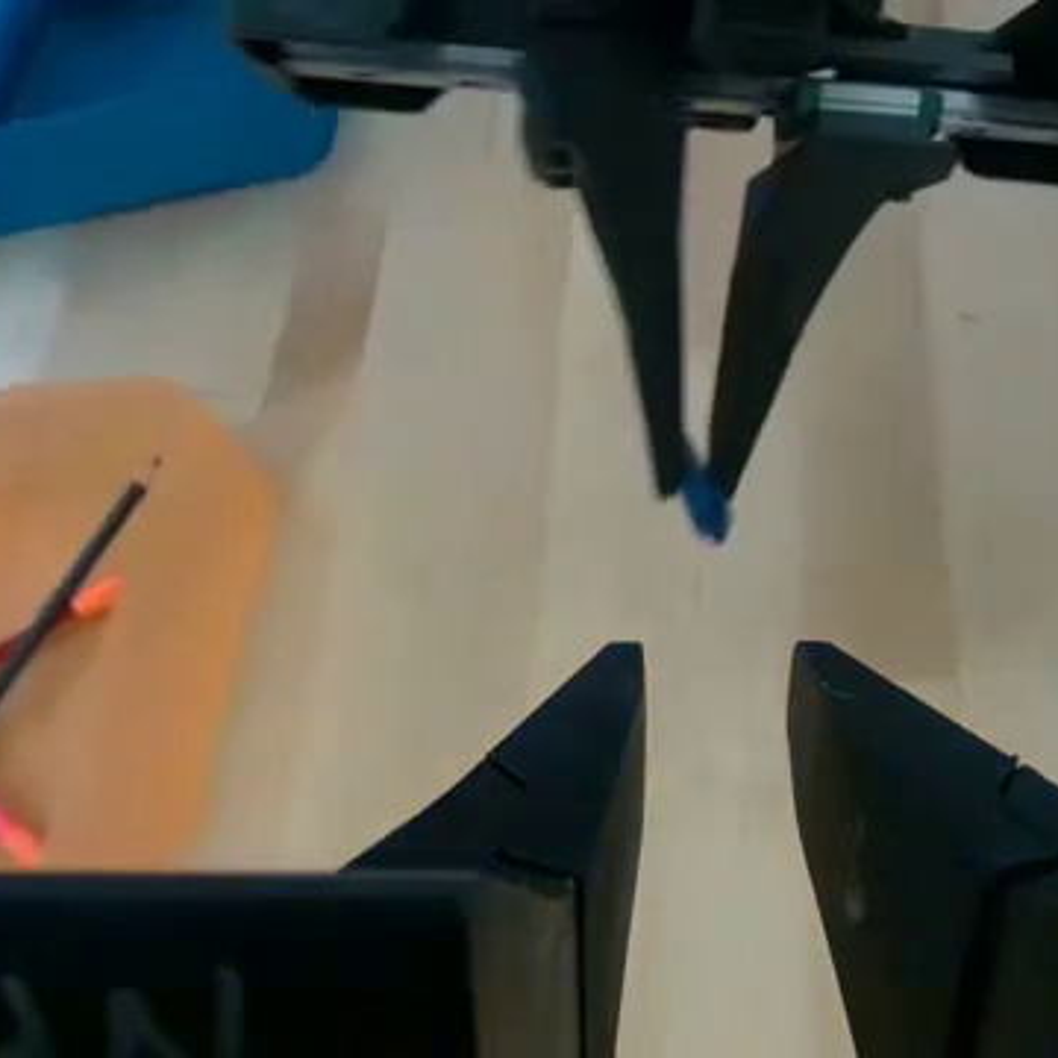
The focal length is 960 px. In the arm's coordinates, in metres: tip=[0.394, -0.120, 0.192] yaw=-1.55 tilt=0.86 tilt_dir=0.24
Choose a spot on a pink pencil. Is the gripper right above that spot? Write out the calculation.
Pink pencil: at (16, 839)
Spot straight below the gripper: (834, 906)
Offset right in the image ~ -0.303 m
Offset up in the image ~ 0.031 m
Image right, in the arm's axes = (cos(yaw), sin(yaw)) = (cos(-1.55), sin(-1.55)) = (0.021, -1.000)
Image up, in the arm's axes = (-sin(yaw), cos(yaw)) = (1.000, 0.021)
Move = offset right * image right + offset up * image up = -0.303 * (0.021, -1.000) + 0.031 * (1.000, 0.021) = (0.025, 0.304) m
Goal = tip + move = (0.394, -0.120) + (0.025, 0.304) = (0.419, 0.184) m
Distance to move = sqrt(0.025**2 + 0.304**2) = 0.305 m
Lined up (within 0.02 m)? 0.305 >= 0.02, so no
